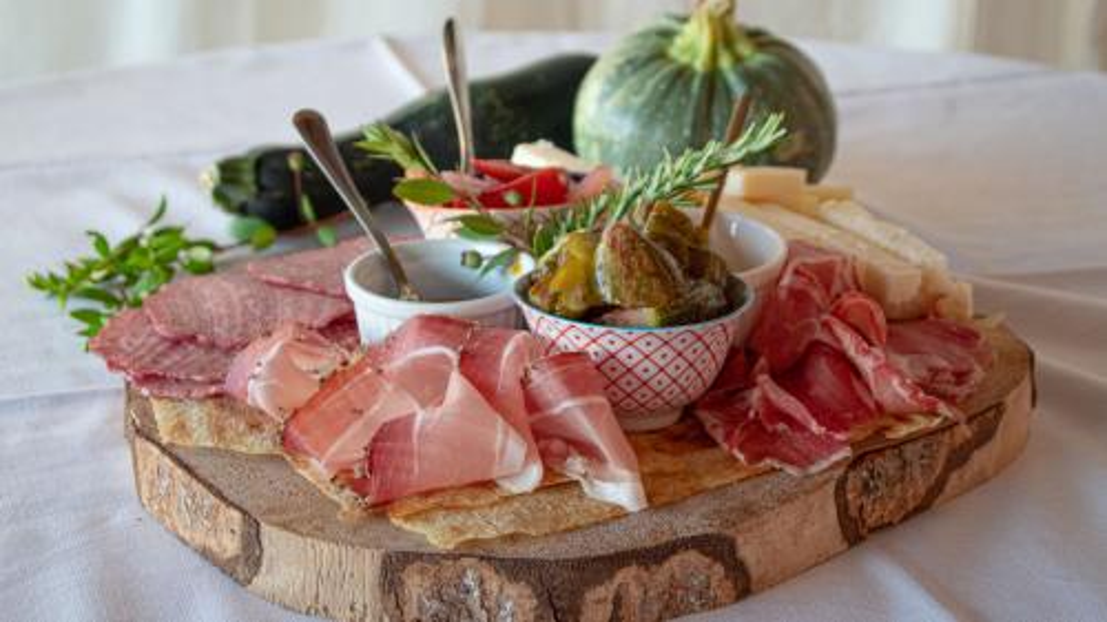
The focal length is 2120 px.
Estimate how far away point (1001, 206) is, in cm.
120.4
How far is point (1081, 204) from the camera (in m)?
1.200
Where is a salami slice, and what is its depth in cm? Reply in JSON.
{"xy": [235, 308], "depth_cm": 92.0}
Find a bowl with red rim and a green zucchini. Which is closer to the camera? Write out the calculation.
Bowl with red rim: pixel (645, 355), depth: about 81.0 cm
Green zucchini: pixel (426, 120), depth: about 121.0 cm
Comparison: 81.0 < 121.0
Closer to the camera: bowl with red rim
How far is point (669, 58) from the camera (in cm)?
116.6
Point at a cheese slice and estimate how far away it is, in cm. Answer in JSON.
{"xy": [864, 253], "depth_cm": 95.6}
